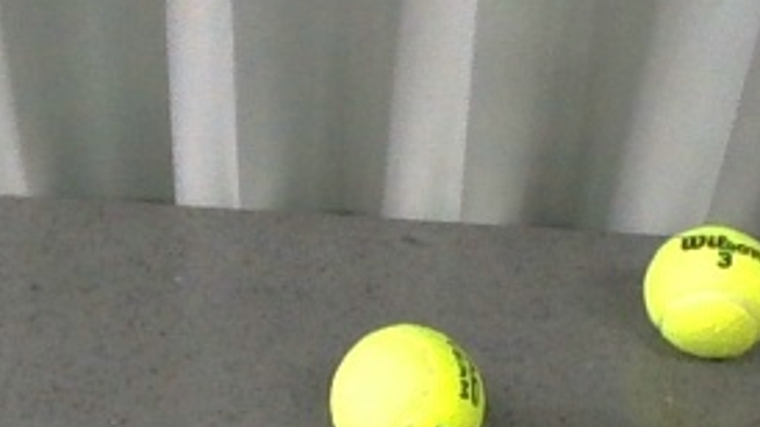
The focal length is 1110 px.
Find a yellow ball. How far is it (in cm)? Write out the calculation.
Pixel: (711, 275)
Edge pixels: (714, 225), (714, 356)
Size in pixels = 356 - 225 = 131 px
Real size ≈ 6.8 cm
Depth = focal length × real size / size in pixels = 1110 × 6.8 / 131 = 57.6 cm
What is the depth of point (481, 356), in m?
0.576
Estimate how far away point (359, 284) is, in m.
0.630
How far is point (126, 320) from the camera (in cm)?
58.3
